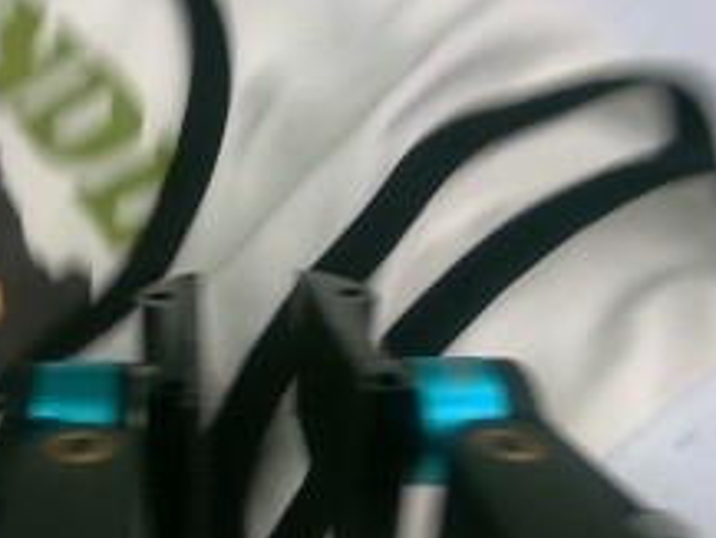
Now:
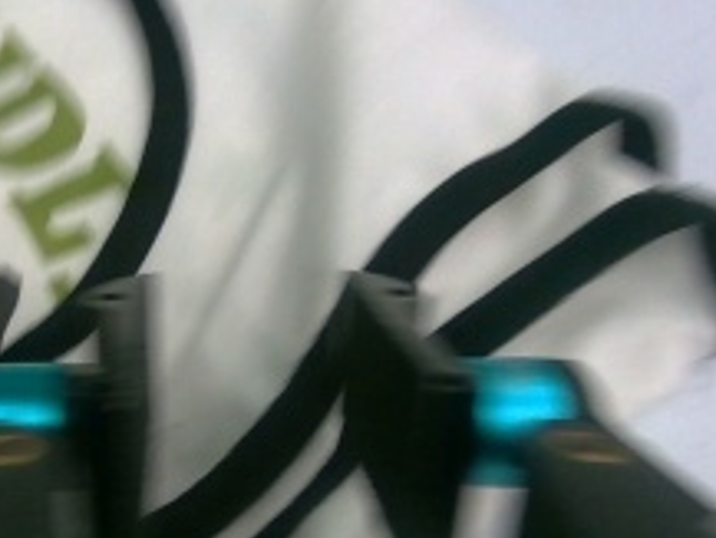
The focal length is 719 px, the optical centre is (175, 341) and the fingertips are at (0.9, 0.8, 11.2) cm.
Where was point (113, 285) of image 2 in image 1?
[161, 284]
